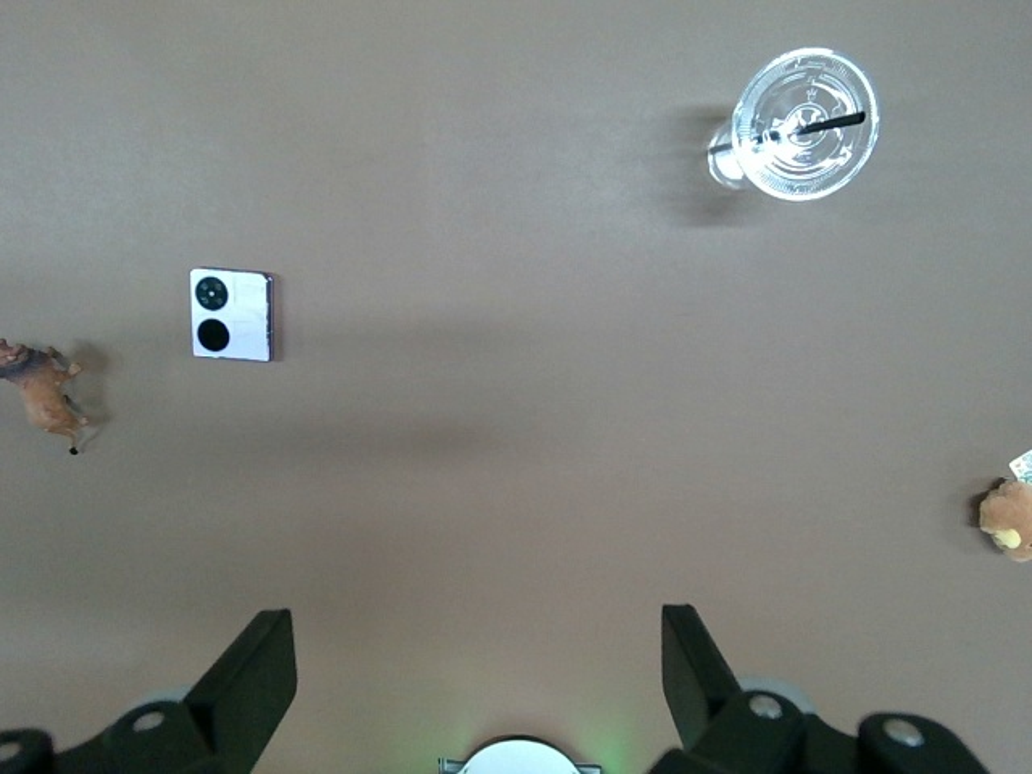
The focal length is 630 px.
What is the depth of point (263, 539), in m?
0.666
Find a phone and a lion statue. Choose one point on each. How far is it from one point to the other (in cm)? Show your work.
Phone: pixel (234, 315), depth ≈ 59.6 cm
Lion statue: pixel (47, 397), depth ≈ 60.1 cm
Offset in the image plane ≈ 20.2 cm
Depth offset = 60.1 − 59.6 = 0.5 cm
Distance = √(offset in the image plane² + depth offset²) = √(20.2² + 0.5²) = 20.2 cm
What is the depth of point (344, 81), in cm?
55.6
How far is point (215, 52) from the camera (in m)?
0.555
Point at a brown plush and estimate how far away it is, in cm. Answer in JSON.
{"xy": [1010, 520], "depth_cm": 59.2}
